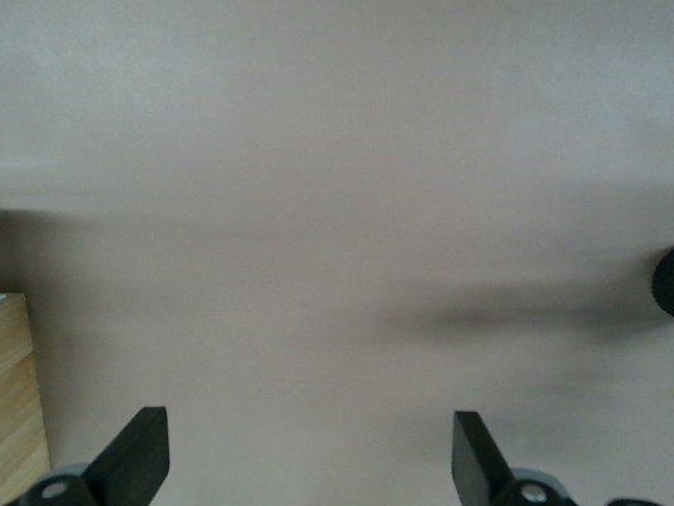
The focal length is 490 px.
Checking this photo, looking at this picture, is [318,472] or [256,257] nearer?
[256,257]

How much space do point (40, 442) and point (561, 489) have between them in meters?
0.684

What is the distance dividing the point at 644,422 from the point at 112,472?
690mm

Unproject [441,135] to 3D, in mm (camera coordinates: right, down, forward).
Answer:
(116, -130, 532)

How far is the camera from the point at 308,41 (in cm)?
51.1

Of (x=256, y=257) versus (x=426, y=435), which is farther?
(x=426, y=435)

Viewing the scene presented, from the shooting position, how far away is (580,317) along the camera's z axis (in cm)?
58.1

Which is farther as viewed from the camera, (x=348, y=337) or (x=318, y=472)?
(x=318, y=472)

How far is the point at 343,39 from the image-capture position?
50.9 cm

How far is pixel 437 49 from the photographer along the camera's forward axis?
0.509 meters

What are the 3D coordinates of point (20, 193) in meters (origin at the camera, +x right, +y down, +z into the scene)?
(-0.364, -0.069, 0.559)

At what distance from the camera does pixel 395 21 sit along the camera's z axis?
504mm

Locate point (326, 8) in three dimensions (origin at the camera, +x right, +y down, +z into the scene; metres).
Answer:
(-0.011, -0.257, 0.502)

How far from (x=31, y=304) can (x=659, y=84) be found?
76.7 centimetres

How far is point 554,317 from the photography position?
1.908 feet

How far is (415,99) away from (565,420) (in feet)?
1.459

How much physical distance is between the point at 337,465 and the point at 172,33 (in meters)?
0.558

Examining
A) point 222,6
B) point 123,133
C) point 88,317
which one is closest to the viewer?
point 222,6

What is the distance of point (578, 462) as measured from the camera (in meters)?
0.631

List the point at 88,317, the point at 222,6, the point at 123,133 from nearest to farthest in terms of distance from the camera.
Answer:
1. the point at 222,6
2. the point at 123,133
3. the point at 88,317

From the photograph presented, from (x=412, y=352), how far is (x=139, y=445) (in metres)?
0.492

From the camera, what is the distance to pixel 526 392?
60.7cm

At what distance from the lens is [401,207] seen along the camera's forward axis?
0.553m
